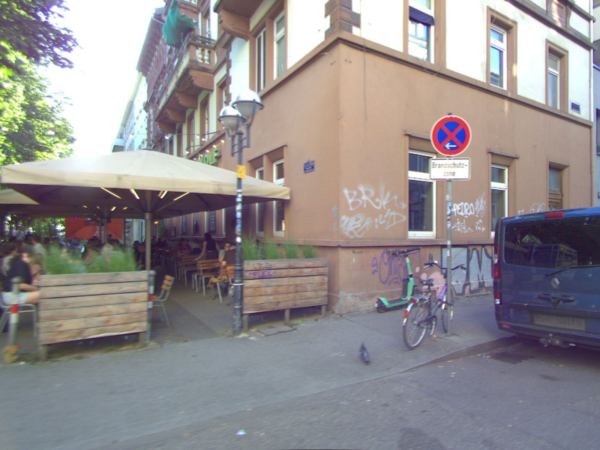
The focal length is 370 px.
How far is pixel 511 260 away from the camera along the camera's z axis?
196 inches

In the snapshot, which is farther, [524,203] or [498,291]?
[524,203]

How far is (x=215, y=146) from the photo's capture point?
13887 mm

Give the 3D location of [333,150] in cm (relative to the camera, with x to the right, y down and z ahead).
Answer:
(65, -136, 703)

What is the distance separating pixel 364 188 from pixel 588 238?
3724 mm

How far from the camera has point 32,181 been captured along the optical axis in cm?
609

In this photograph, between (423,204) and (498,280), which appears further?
(423,204)

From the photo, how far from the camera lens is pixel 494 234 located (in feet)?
17.9

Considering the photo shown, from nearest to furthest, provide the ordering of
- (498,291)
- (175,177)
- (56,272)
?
(56,272) → (498,291) → (175,177)

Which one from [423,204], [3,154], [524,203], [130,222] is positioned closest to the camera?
[423,204]

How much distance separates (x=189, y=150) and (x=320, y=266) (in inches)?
527

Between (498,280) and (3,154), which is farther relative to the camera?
(3,154)

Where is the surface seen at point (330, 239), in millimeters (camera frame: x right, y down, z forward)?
(585, 259, 6982)

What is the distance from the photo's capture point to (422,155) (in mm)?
9013

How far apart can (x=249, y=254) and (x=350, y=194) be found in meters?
2.25

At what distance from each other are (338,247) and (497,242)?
2712 millimetres

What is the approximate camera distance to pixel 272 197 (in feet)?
30.0

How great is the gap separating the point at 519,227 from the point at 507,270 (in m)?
0.98

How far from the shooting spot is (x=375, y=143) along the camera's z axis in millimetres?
7401

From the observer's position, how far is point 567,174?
1130 centimetres

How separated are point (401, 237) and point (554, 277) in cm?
334

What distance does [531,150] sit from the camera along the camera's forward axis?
33.8 feet

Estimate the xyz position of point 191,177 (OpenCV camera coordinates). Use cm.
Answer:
(-210, -87, 730)
